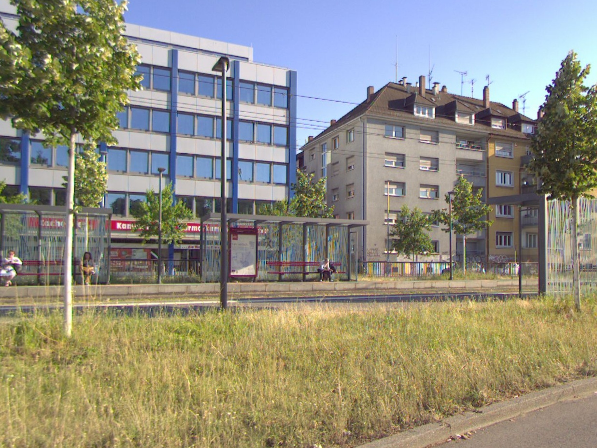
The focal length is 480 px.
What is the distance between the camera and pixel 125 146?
125 feet

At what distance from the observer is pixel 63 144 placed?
20.7 feet

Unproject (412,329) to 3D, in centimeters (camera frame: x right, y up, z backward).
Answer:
(189, -168, -776)

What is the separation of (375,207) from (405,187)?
4.11 meters

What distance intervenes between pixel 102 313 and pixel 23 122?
294cm

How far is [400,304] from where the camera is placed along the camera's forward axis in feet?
32.5

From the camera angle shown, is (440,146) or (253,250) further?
(440,146)

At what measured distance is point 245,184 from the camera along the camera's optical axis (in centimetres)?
4122

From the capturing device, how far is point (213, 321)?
24.6ft

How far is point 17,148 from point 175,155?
37.1 ft

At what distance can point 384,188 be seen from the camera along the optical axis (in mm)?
47402

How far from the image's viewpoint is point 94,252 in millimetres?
18957

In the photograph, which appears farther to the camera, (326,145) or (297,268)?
(326,145)

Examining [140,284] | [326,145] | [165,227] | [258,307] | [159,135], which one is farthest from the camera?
[326,145]

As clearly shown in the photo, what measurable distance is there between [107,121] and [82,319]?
266cm

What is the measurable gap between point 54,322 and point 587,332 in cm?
772

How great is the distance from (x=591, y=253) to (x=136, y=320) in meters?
11.6

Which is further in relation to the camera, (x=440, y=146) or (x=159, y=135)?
(x=440, y=146)

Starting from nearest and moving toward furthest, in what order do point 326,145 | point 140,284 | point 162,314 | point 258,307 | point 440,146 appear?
point 162,314 < point 258,307 < point 140,284 < point 440,146 < point 326,145

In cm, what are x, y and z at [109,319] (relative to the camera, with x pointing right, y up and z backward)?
(-285, -139, -726)

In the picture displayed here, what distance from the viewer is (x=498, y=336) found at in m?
6.96

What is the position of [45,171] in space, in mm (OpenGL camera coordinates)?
(-18447, 3621, -35572)

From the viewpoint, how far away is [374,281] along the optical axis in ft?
67.4
